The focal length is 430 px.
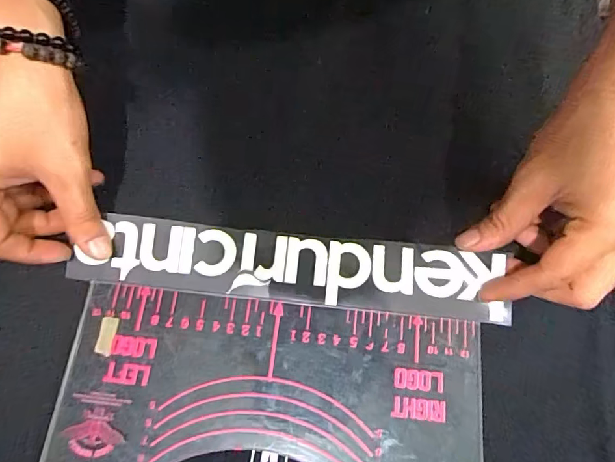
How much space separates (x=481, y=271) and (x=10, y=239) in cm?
29.6

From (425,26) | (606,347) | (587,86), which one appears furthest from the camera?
(425,26)

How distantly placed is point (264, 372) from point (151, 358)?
7.4 centimetres

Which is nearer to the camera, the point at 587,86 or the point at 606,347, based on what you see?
the point at 587,86

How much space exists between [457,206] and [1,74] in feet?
0.966

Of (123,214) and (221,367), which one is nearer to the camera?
(221,367)

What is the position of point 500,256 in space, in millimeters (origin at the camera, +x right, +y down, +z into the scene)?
(123, 16, 275)

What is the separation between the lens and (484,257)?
11.02 inches

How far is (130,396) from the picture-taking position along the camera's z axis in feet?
0.875

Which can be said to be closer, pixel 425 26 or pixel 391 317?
pixel 391 317

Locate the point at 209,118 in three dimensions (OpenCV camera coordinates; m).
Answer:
(-0.076, -0.087, 0.334)

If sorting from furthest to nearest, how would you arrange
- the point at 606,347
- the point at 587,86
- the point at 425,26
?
the point at 425,26 > the point at 606,347 > the point at 587,86

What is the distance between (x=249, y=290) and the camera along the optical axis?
28.6 cm

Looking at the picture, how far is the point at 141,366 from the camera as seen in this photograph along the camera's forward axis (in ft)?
0.894

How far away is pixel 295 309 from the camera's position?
281mm

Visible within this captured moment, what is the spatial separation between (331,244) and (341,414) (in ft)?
0.352

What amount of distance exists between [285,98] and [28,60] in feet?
0.550

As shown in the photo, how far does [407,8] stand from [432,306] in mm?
239

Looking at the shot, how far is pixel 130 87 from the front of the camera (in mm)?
348

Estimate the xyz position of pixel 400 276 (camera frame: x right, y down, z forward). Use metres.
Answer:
(0.063, 0.031, 0.289)

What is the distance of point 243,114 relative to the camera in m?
0.334

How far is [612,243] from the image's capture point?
223 mm

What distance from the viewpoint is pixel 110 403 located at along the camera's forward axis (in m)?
0.265
